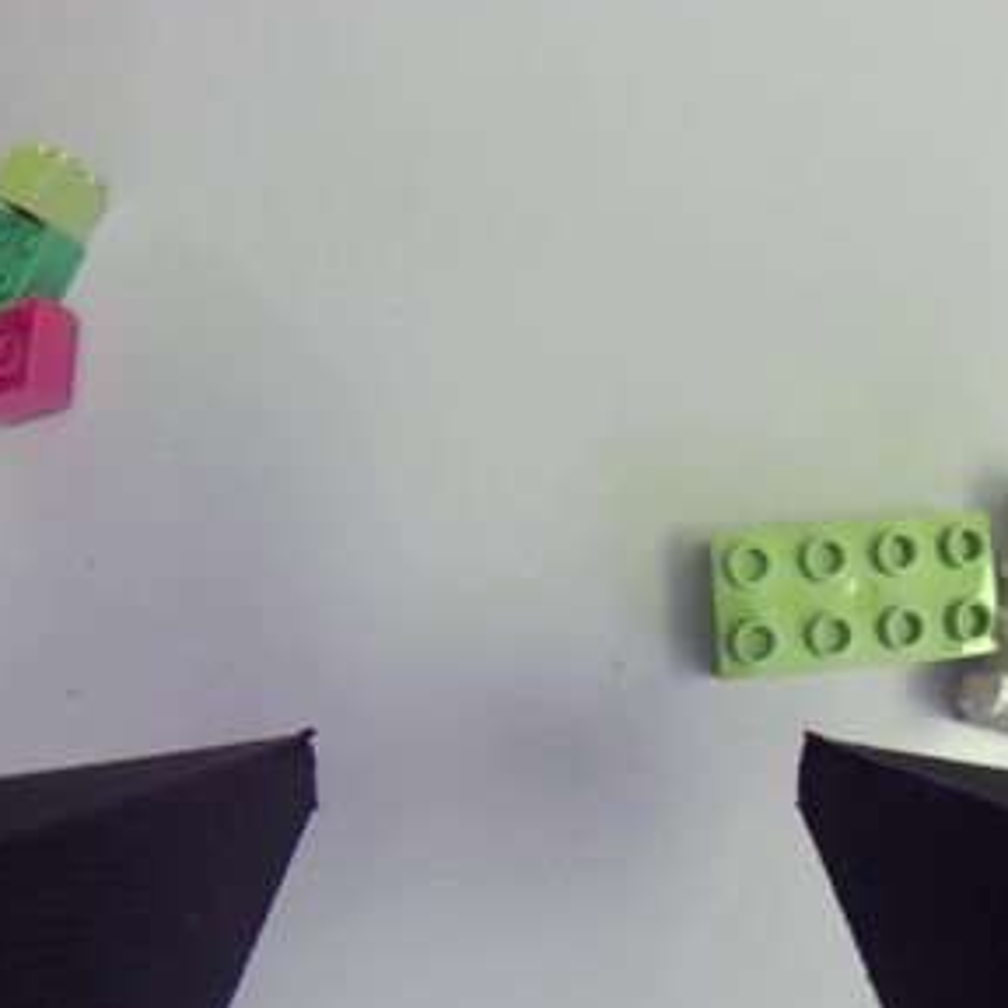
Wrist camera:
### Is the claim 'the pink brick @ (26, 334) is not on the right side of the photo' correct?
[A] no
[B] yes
[B]

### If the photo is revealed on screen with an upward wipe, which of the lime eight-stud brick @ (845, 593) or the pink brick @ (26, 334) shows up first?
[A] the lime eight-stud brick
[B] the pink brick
[A]

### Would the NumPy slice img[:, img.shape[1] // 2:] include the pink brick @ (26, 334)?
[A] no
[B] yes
[A]

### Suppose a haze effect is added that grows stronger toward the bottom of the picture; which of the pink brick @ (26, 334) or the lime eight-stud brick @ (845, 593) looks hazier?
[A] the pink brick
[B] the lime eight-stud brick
[B]

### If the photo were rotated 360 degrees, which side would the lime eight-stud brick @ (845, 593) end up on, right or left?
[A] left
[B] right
[B]

